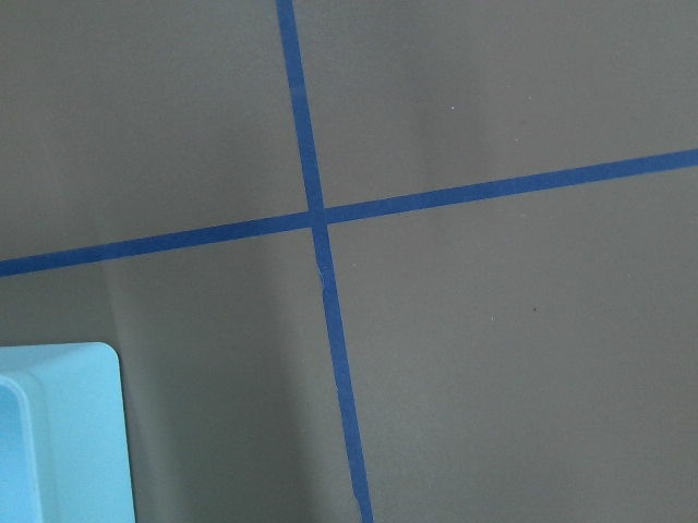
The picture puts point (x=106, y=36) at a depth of 311 millimetres.
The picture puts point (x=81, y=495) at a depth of 270 millimetres.
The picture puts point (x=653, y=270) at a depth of 317 millimetres.
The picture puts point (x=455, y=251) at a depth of 318 millimetres.
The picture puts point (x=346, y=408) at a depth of 327 millimetres.
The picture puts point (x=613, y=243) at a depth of 316 millimetres.
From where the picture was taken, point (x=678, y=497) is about 329 millimetres away.
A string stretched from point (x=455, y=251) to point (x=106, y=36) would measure 255 millimetres.
